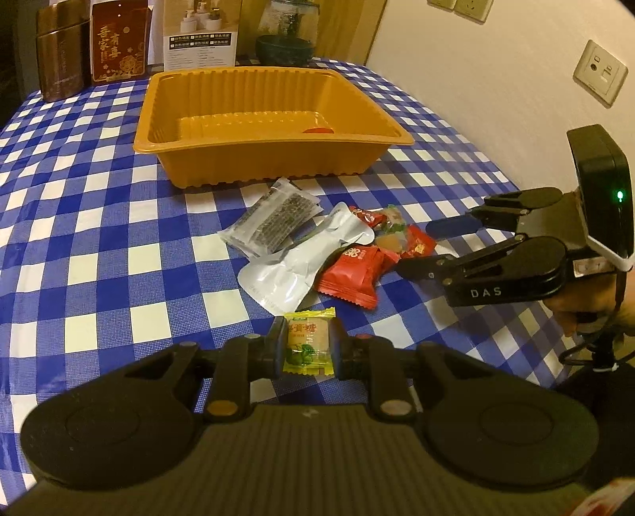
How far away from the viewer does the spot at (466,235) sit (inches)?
12.2 in
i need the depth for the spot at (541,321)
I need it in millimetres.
248 mm
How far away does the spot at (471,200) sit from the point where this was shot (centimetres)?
36.3 cm
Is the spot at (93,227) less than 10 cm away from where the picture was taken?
no
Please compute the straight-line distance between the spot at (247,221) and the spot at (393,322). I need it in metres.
0.138 m
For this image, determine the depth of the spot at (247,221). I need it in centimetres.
22.9 cm
